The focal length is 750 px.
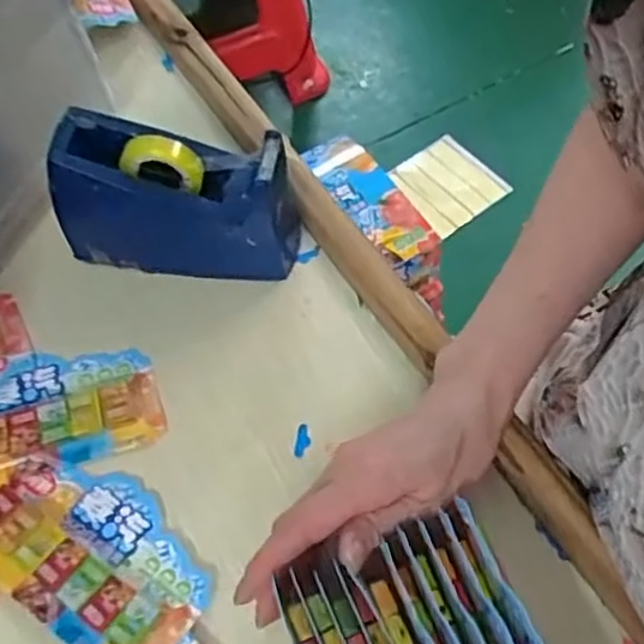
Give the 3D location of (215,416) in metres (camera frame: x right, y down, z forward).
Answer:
(-0.060, 0.056, 0.436)

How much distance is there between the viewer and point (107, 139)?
446mm

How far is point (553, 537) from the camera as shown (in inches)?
14.90

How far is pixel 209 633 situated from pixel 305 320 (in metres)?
0.19

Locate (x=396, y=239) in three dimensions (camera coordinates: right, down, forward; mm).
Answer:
(86, -91, 841)

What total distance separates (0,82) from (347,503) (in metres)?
0.32

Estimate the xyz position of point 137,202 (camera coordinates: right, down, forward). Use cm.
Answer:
(-10.4, -6.7, 44.6)

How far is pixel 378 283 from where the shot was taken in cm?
46.5

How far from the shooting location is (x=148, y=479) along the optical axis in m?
0.42

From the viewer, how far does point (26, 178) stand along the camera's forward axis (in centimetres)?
48.6

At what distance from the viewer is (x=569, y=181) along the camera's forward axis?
39.8cm

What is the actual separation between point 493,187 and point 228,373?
955 mm

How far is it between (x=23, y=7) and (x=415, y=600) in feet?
1.28

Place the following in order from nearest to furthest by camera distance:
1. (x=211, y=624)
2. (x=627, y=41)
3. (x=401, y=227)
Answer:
(x=627, y=41), (x=211, y=624), (x=401, y=227)

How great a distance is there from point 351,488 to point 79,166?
0.770 ft

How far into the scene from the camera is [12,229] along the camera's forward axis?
491 millimetres

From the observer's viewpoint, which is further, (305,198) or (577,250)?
(305,198)

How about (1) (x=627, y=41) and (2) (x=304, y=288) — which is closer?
(1) (x=627, y=41)

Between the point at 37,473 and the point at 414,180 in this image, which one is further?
the point at 414,180

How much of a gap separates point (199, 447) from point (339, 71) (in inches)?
45.89

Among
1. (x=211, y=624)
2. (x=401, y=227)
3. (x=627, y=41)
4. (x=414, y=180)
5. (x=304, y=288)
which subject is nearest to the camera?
(x=627, y=41)

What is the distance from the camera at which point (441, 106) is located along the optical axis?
1.41 metres

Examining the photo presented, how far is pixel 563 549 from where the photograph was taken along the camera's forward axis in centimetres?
37.6
